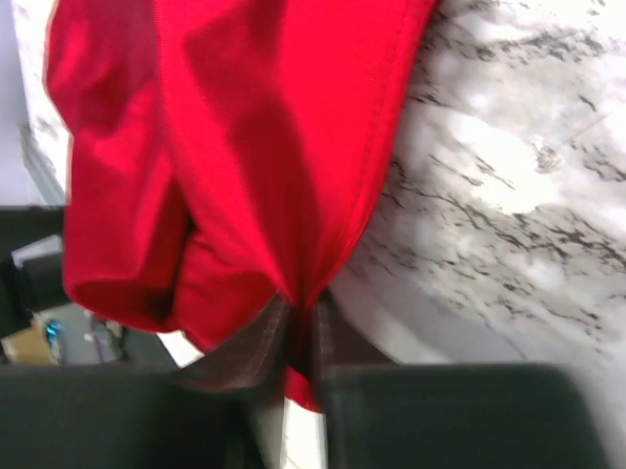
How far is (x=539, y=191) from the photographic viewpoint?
0.109 metres

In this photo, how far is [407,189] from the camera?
140 millimetres

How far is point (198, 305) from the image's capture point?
7.06 inches

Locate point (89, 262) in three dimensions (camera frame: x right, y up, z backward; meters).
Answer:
(-0.095, -0.012, -0.176)

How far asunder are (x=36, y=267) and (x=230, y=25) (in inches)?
15.86

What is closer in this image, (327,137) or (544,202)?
(544,202)

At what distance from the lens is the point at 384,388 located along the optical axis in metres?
0.032

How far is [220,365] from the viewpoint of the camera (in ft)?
0.258

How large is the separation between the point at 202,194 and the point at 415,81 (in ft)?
0.264

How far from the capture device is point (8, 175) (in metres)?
0.642

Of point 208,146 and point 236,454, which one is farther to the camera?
point 208,146

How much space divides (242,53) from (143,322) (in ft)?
0.409

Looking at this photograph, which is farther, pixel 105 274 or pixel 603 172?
pixel 105 274

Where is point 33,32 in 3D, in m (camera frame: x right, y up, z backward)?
(-0.310, 0.224, -0.461)

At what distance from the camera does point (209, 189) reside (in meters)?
0.143

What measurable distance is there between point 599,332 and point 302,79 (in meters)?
0.116

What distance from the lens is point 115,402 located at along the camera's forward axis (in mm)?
33

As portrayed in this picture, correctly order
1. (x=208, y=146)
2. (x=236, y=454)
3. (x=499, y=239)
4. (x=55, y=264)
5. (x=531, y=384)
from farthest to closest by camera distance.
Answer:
(x=55, y=264) → (x=208, y=146) → (x=499, y=239) → (x=236, y=454) → (x=531, y=384)

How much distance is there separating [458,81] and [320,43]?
0.150 ft

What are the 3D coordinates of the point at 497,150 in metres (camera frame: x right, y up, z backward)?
(0.052, 0.024, -0.115)

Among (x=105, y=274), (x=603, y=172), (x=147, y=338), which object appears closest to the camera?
(x=603, y=172)

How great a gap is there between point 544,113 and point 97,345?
1.857ft

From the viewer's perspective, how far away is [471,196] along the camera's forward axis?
123 millimetres
